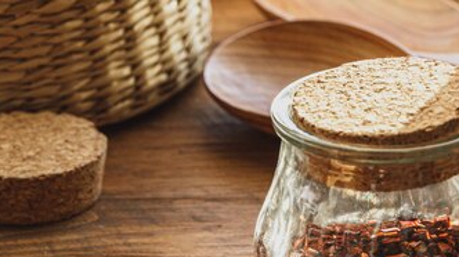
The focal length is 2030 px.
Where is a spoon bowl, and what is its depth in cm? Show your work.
Pixel: (282, 62)
Opposite edges: (206, 86), (390, 42)
Size in pixels = sqrt((390 - 206)**2 + (86 - 42)**2) = 189 px
Actual size ~ 6.7 cm
Depth = focal length * actual size / size in pixels = 2030 * 6.7 / 189 = 72.0 cm
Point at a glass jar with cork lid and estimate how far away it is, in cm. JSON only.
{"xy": [385, 210], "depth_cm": 54.6}
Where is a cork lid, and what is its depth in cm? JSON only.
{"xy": [387, 102], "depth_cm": 53.9}
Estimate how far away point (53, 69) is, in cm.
67.3
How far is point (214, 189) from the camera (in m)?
0.662
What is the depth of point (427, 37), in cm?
72.7
